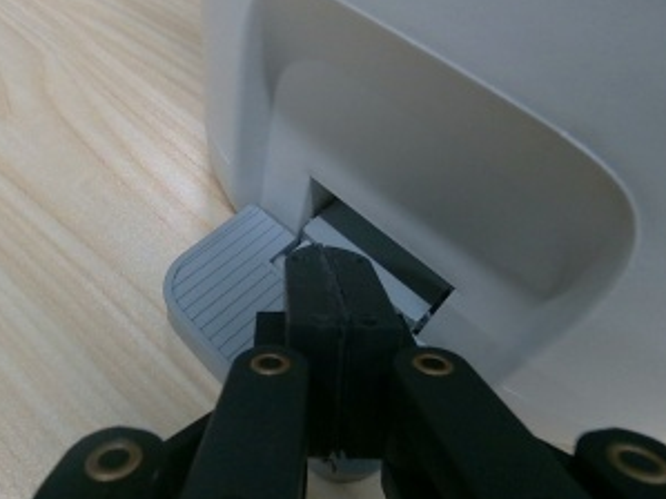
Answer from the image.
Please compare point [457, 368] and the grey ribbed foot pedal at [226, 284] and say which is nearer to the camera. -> Point [457, 368].
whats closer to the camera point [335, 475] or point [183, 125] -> Point [335, 475].
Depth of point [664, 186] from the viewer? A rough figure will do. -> 59 millimetres.
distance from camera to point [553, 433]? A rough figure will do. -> 91 millimetres.
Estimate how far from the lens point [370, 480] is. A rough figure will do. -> 90 millimetres.
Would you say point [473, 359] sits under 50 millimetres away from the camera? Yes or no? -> No.
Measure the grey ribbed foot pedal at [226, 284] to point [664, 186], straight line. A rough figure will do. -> 83 millimetres.
